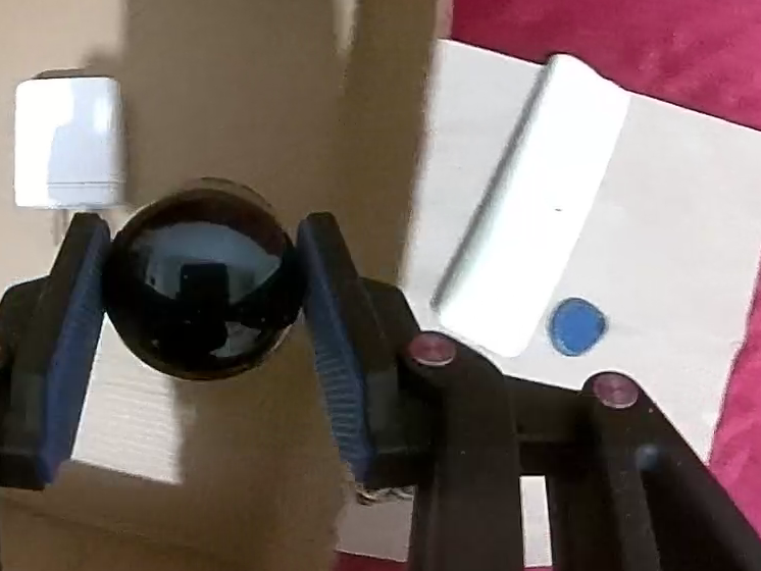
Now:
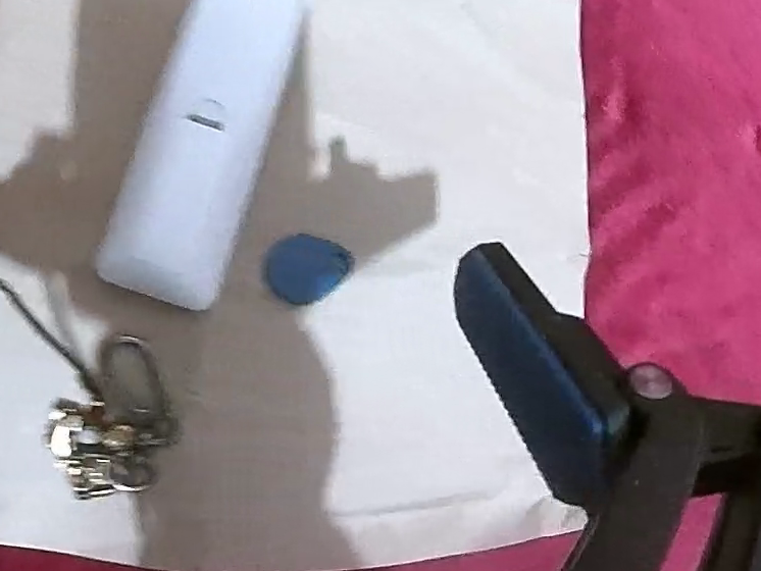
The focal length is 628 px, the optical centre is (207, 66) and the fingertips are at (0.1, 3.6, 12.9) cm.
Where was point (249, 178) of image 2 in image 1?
[567, 253]
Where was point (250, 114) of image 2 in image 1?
[578, 200]
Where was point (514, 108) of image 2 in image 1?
[727, 221]
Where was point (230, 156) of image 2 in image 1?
[559, 233]
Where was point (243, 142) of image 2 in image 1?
[569, 222]
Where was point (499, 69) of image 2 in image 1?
[724, 188]
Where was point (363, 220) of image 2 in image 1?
[619, 293]
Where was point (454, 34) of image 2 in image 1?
[703, 154]
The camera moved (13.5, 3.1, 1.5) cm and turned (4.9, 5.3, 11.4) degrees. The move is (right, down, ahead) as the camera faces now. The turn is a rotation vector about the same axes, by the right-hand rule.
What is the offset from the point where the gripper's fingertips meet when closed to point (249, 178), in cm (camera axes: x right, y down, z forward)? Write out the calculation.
Match in image 1: (567, 253)
Lens distortion: too large to triangulate
Depth ≈ 22.8 cm
Right of the camera = (x - centre x) * depth / focal length = (249 - 207) * 22.8 / 628 = 1.5 cm
Down from the camera = (y - centre y) * depth / focal length = (178 - 66) * 22.8 / 628 = 4.1 cm
Offset = (right, down, depth) - fingertips = (1.5, 4.1, 22.8) - (0.1, 3.6, 12.9) = (1.4, 0.5, 9.9) cm
Would closing now pinch that exact spot? no
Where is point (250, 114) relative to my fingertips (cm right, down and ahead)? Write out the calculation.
Match in image 1: (578, 200)
Lens distortion: too large to triangulate
Depth ≈ 23.1 cm
Right of the camera = (x - centre x) * depth / focal length = (250 - 207) * 23.1 / 628 = 1.6 cm
Down from the camera = (y - centre y) * depth / focal length = (114 - 66) * 23.1 / 628 = 1.8 cm
Offset = (right, down, depth) - fingertips = (1.6, 1.8, 23.1) - (0.1, 3.6, 12.9) = (1.5, -1.8, 10.2) cm
Would closing now pinch that exact spot? no
